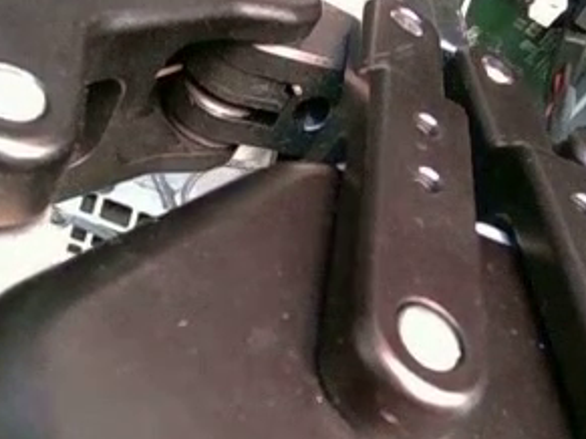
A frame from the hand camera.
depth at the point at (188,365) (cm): 6
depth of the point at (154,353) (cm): 6
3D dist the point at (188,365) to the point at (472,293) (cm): 3
